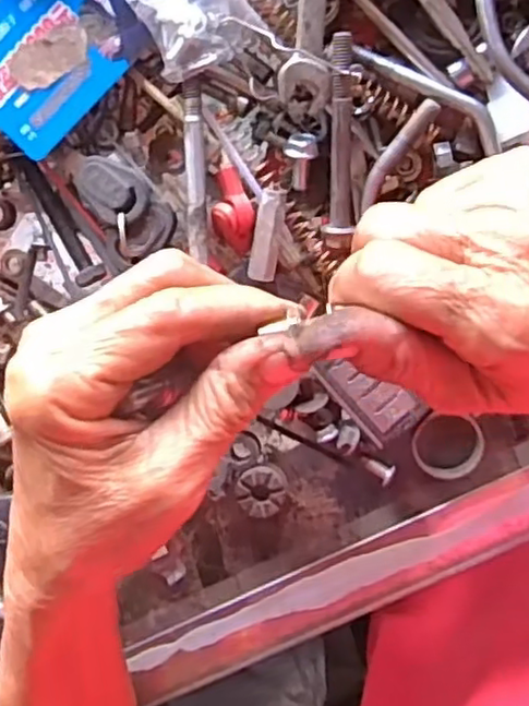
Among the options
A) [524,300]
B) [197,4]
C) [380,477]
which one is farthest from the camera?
[380,477]

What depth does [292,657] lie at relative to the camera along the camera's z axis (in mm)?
1045

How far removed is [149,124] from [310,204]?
77 millimetres

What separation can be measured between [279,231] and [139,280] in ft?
0.272

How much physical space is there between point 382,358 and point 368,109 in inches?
5.18

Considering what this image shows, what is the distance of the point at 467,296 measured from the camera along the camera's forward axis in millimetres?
194

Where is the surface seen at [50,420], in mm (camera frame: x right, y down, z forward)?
(-60, 19, 208)

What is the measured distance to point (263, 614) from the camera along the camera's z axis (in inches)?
13.45

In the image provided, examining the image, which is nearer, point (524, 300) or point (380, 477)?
point (524, 300)

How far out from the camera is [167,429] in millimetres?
223

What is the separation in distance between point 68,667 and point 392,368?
171mm

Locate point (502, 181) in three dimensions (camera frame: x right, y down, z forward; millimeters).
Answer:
(74, -54, 219)

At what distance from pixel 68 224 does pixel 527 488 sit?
0.769 ft

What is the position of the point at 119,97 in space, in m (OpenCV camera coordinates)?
(-0.062, -0.109, 0.302)

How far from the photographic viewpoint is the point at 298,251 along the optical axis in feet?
0.976

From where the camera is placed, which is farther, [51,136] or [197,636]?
[197,636]

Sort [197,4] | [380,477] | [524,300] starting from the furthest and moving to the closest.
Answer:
[380,477]
[197,4]
[524,300]

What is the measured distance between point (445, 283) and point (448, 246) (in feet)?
0.052

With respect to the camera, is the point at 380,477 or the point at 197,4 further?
the point at 380,477

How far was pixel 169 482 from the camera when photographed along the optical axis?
21.7 cm

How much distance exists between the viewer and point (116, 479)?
0.724 feet

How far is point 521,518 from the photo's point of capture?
0.323 meters

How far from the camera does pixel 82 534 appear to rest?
0.735 feet
